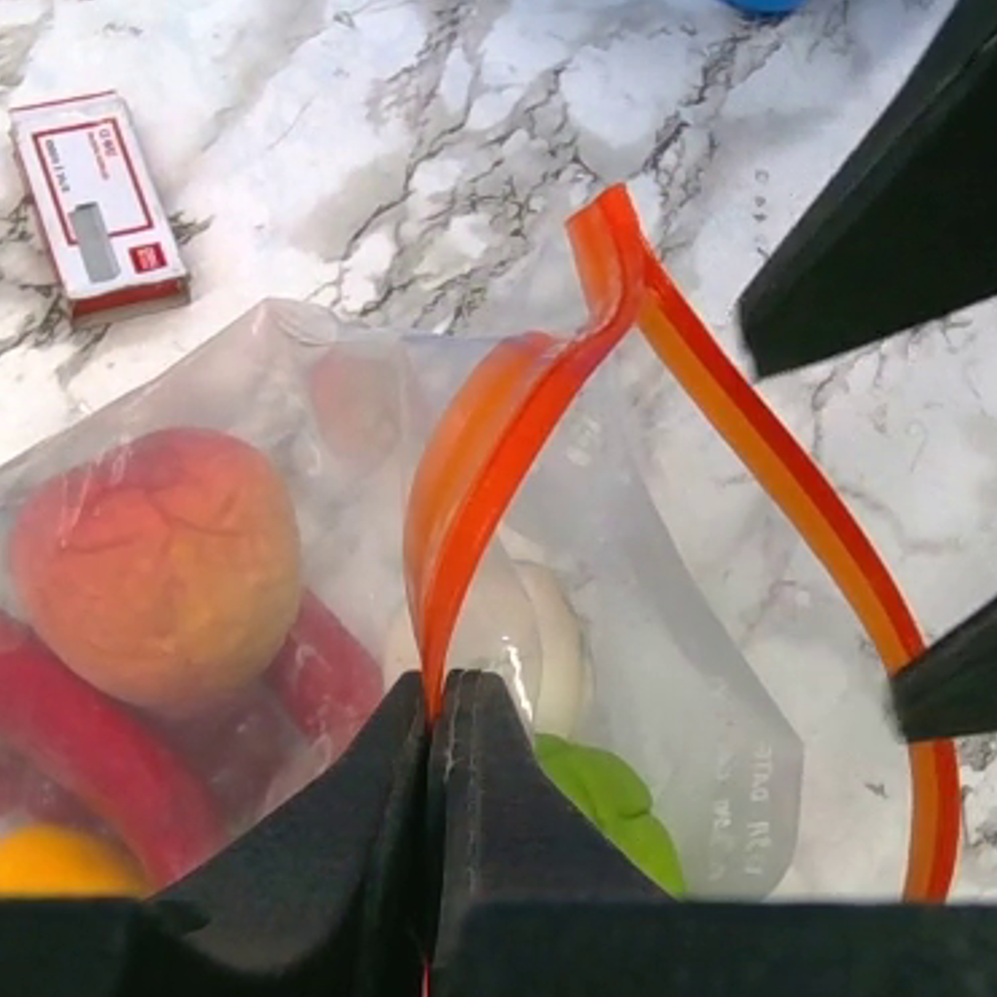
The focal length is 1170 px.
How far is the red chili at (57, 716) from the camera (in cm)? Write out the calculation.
Real size ≈ 2.2 cm
Edge pixels: (27, 753), (86, 683)
Size in pixels = √((86 − 27)² + (753 − 683)²) = 92 px
Depth = focal length × real size ÷ size in pixels = 1170 × 2.2 ÷ 92 = 28.0 cm
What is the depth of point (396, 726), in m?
0.123
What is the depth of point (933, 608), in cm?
39.1
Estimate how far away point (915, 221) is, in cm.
16.6
